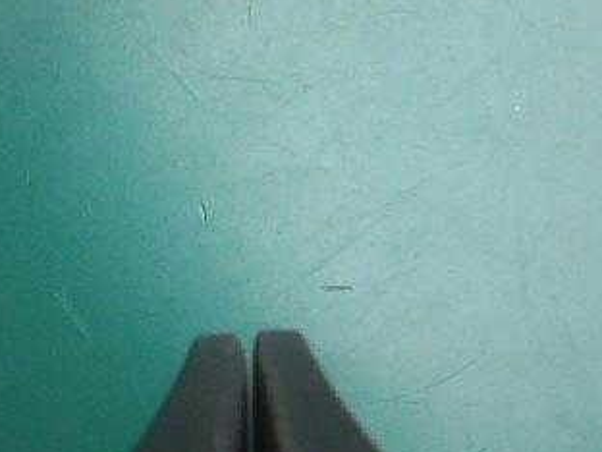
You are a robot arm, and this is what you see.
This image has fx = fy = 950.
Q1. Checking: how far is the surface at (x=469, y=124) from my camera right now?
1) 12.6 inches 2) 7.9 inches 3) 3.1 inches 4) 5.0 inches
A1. 1)

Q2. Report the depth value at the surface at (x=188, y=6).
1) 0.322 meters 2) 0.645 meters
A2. 1)

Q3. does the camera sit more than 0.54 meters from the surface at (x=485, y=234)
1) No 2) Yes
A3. 1)

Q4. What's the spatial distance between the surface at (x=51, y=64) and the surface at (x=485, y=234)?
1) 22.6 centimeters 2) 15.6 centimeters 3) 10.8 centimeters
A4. 2)

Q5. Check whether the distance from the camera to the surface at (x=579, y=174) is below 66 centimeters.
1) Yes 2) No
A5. 1)

